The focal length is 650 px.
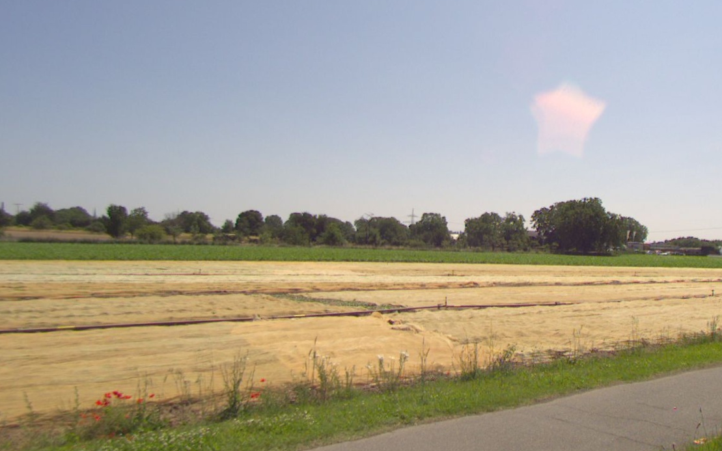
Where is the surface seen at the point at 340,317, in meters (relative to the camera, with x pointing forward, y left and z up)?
(17.50, 0.51, -2.41)

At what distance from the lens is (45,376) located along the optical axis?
1023 centimetres

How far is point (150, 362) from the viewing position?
11.4 metres

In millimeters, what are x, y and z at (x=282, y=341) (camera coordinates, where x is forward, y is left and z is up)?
(13061, 1514, -2241)

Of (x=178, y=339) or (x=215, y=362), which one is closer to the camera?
(x=215, y=362)

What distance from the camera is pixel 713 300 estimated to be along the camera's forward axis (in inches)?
1064

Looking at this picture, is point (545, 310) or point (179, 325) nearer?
point (179, 325)

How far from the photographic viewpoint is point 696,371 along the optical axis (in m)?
9.75

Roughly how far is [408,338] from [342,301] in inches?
406

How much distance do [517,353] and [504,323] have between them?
557 cm

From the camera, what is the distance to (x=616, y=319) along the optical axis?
18059mm

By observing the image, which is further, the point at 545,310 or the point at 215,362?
the point at 545,310

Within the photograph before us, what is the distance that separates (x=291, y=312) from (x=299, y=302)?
2858mm

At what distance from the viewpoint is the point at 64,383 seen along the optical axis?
10049mm

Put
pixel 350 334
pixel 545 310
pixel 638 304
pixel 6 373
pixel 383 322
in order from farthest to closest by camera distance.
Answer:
pixel 638 304 → pixel 545 310 → pixel 383 322 → pixel 350 334 → pixel 6 373

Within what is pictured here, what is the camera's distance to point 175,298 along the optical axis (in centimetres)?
2408

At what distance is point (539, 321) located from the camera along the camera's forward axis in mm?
17236

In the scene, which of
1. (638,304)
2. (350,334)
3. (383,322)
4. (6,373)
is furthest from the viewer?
(638,304)

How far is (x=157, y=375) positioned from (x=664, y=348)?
365 inches

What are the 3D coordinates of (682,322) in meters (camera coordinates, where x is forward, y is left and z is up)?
(17.52, -9.26, -2.69)

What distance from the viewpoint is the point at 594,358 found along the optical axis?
10.9 meters

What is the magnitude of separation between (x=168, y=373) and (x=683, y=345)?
31.8 ft

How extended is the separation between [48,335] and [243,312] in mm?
5394
